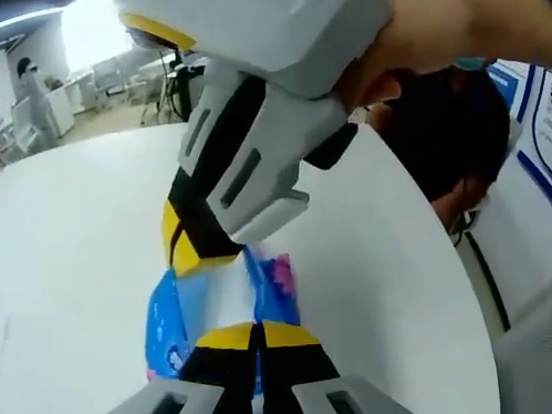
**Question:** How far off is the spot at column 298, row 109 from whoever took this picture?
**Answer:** 6.9 centimeters.

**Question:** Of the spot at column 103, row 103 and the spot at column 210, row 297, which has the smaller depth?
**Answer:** The spot at column 210, row 297.

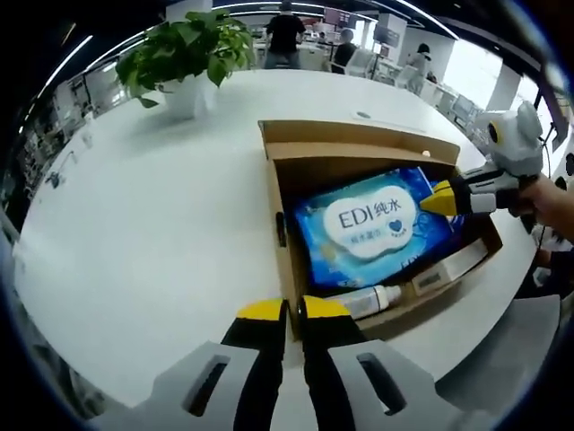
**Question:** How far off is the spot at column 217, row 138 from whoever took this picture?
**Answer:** 34.5 centimeters.

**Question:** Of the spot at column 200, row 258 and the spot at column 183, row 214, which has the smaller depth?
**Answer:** The spot at column 200, row 258.

